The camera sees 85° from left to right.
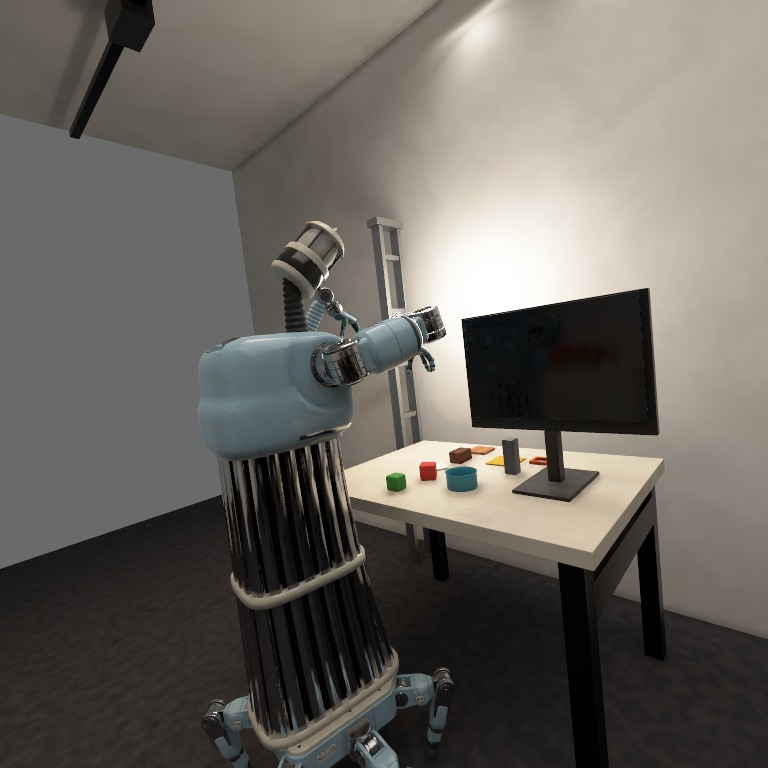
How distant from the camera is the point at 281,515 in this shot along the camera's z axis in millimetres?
1030

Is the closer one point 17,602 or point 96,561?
point 17,602

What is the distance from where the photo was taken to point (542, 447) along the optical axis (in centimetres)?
206.7

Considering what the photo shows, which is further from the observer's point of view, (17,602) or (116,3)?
(17,602)

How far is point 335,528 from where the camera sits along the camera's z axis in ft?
3.674

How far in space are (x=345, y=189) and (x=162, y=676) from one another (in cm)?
279.8

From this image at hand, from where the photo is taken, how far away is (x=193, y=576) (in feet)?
8.456

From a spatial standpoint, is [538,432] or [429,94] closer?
[538,432]

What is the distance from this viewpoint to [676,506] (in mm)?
1708

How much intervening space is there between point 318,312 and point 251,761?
4.994 feet

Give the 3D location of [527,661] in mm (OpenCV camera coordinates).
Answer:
(550, 1063, 1593)

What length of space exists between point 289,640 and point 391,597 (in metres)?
1.190

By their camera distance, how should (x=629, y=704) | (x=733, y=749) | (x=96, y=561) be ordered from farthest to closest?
1. (x=96, y=561)
2. (x=629, y=704)
3. (x=733, y=749)

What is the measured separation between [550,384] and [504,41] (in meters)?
1.707

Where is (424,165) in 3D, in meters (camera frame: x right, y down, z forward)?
(0.226, -1.218, 2.319)

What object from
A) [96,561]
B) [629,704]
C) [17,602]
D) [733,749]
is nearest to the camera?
[733,749]

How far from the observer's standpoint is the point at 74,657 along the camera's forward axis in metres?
1.931

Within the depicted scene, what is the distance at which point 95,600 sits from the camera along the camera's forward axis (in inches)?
95.49

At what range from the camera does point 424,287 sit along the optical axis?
242.9 centimetres

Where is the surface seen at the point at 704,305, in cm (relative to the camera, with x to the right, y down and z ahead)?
(120.3, -29.5, 156.1)

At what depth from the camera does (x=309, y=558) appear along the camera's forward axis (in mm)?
1072

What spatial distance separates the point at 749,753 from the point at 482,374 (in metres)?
1.305

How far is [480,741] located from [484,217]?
2.136m
